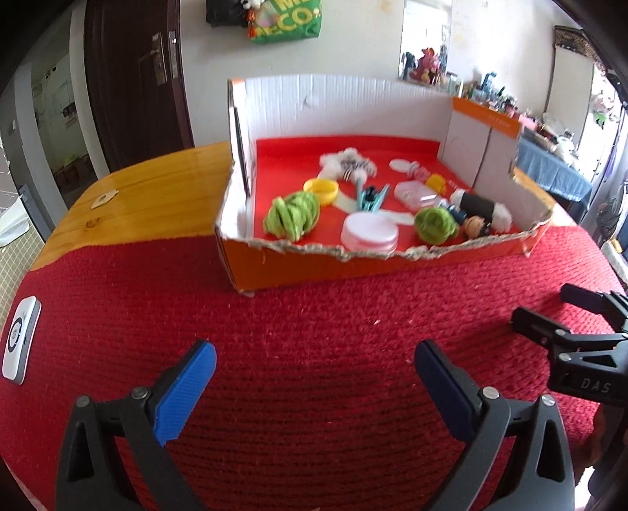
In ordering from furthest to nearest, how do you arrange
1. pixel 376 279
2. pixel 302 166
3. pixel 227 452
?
1. pixel 302 166
2. pixel 376 279
3. pixel 227 452

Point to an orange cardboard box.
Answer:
[393, 262]

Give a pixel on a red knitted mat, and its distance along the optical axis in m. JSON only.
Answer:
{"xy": [314, 313], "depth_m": 0.136}

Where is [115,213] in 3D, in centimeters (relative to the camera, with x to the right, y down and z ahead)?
(-25.8, -7.7, 22.6)

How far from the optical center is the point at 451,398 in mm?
67

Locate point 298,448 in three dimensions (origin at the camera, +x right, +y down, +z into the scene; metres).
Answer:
(-0.008, 0.080, 0.088)

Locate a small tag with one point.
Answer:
(102, 198)

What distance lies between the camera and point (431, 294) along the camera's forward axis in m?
0.145

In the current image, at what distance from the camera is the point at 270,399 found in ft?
0.339

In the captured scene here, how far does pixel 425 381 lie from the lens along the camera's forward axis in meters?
0.089

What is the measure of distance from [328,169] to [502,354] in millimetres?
223

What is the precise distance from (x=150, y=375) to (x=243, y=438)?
64 mm

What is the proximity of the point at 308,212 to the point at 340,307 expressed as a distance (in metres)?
0.066

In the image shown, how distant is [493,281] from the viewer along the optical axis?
152mm

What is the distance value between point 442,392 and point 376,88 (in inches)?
12.30

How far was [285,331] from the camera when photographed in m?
0.128

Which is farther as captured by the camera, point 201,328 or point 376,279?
point 376,279

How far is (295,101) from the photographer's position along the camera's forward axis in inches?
8.93

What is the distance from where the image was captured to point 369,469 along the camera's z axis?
81mm

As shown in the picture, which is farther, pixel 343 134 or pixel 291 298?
pixel 343 134
